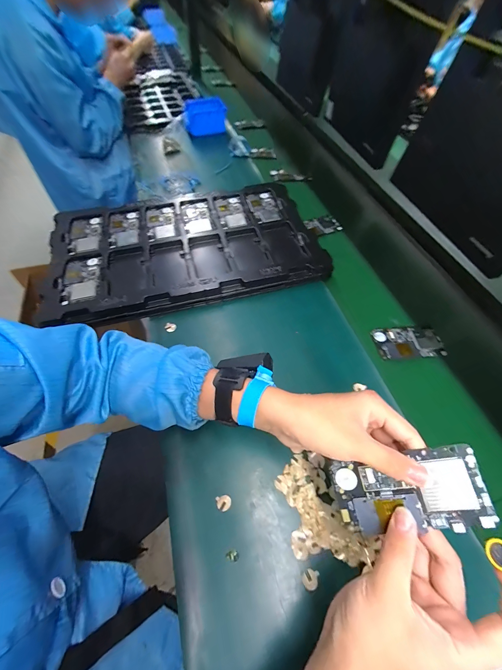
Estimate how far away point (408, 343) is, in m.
0.484
